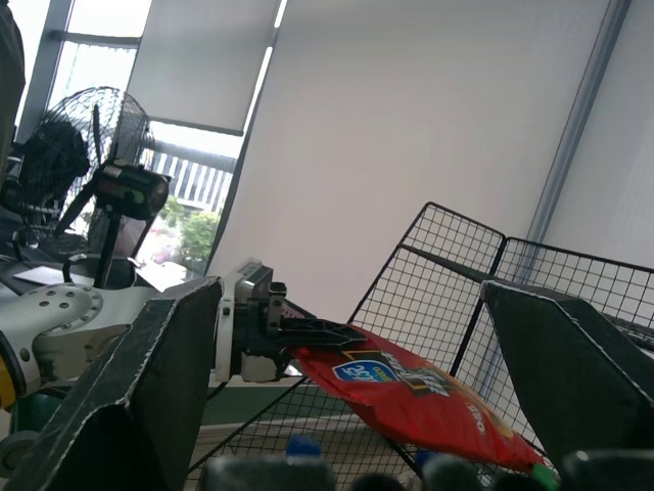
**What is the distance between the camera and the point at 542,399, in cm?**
8.0 cm

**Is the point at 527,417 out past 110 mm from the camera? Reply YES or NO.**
NO

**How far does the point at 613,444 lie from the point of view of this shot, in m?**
0.063 m

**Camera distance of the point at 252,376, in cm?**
29.0 cm

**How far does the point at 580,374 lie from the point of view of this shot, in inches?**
2.7 in

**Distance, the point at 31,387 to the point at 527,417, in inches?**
12.3 in

